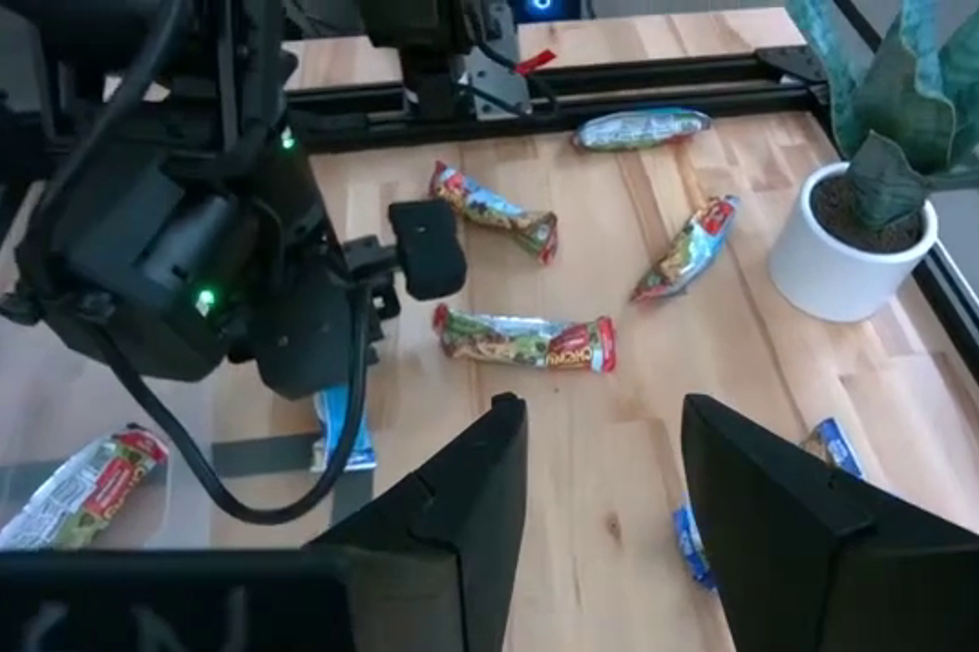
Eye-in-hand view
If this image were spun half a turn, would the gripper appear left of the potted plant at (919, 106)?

No.

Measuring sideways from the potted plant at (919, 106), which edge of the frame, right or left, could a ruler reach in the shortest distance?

Right.

